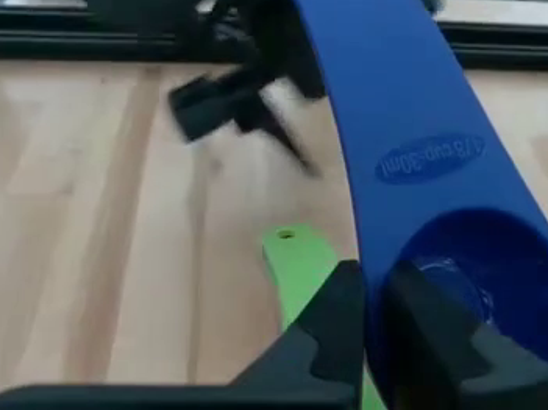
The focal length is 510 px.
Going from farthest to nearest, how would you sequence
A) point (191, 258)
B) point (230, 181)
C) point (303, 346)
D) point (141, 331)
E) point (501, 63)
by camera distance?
point (501, 63), point (230, 181), point (191, 258), point (141, 331), point (303, 346)

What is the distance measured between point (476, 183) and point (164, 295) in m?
0.23

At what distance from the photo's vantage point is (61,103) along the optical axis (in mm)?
437

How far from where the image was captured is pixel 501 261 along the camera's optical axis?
11.0cm

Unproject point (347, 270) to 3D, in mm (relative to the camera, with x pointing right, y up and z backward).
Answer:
(15, -13, -99)

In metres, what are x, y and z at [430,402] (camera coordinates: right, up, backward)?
(0.020, -0.026, -0.064)

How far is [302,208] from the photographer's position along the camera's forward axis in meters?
0.36

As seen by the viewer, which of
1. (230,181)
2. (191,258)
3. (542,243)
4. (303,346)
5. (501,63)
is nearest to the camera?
(303,346)

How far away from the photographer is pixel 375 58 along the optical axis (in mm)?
128

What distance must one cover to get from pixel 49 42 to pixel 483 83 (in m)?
0.41

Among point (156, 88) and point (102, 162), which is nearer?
point (102, 162)

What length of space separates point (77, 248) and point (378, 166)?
0.27 m

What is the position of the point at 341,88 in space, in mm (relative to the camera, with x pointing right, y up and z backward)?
(17, 29, -122)

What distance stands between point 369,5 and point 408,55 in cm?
2.1

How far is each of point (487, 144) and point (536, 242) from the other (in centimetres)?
2.5

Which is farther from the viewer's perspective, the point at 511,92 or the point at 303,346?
the point at 511,92

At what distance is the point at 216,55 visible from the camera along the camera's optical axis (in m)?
0.48

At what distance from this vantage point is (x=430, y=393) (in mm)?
64

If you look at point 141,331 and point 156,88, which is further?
point 156,88

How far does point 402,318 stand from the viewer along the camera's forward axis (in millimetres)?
79

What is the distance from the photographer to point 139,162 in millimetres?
386

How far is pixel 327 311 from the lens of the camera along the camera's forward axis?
0.260ft

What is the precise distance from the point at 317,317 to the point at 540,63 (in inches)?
20.95
